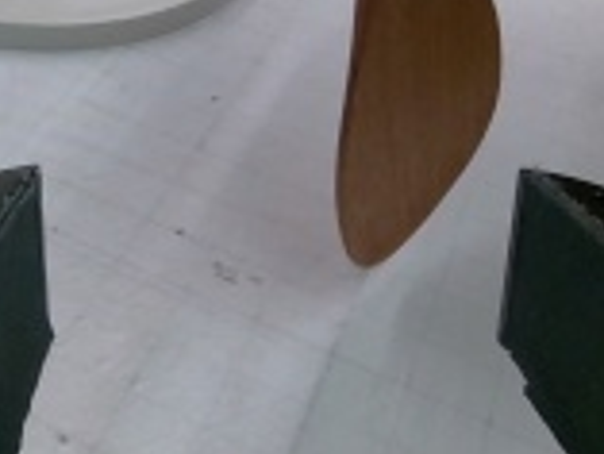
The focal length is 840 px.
> Depth-wise, the point at (136, 371) or the point at (571, 44): which comes first? Reply in plain English.
Of the point at (136, 371) and the point at (571, 44), the one in front from the camera's view is the point at (136, 371).
> Depth-wise, the point at (532, 159) or the point at (463, 117): which comes first? Reply in plain English.
Of the point at (532, 159) and the point at (463, 117), the one in front from the camera's view is the point at (463, 117).
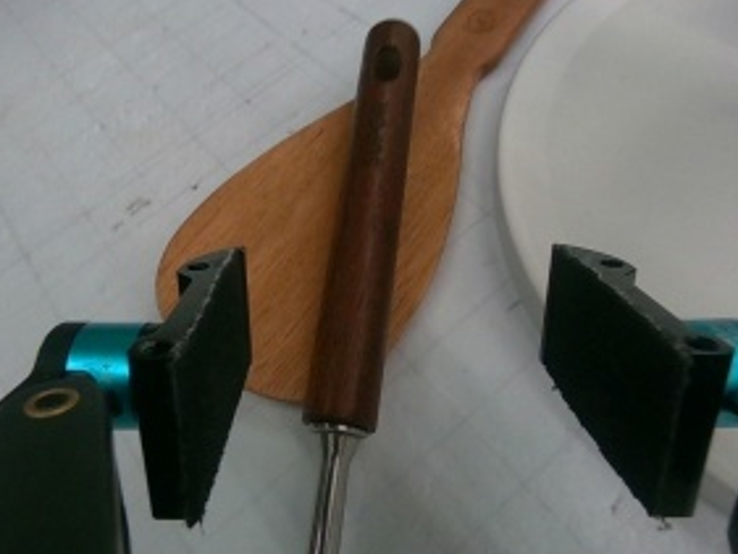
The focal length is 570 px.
> Depth-wise, the point at (77, 416) or the point at (227, 313): which comes first? Reply in plain English.
Of the point at (77, 416) and the point at (227, 313), the one in front from the camera's view is the point at (77, 416).
> Depth-wise, the point at (103, 6) or the point at (728, 187): which comes first? Reply in plain English.
Of the point at (103, 6) and the point at (728, 187), the one in front from the camera's view is the point at (728, 187).
